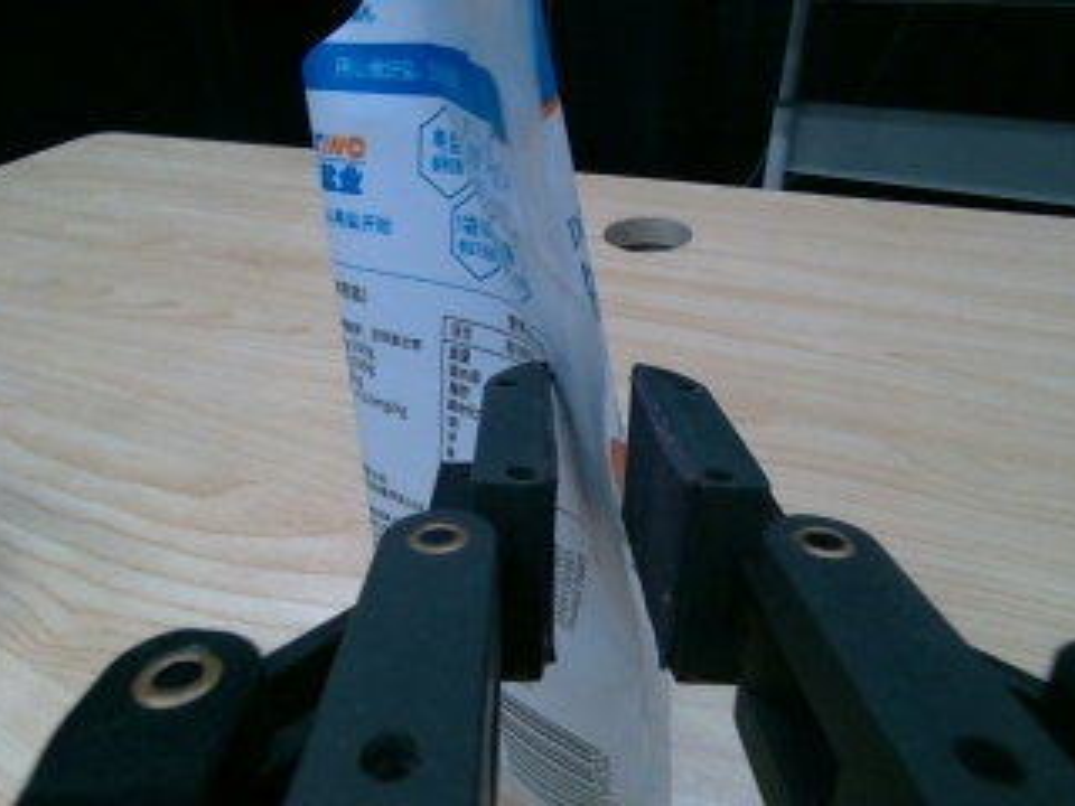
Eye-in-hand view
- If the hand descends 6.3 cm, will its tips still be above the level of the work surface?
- yes
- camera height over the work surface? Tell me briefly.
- The camera is at 17.1 cm.
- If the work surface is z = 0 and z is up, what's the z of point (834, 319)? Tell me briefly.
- Its height is 0.0 cm.
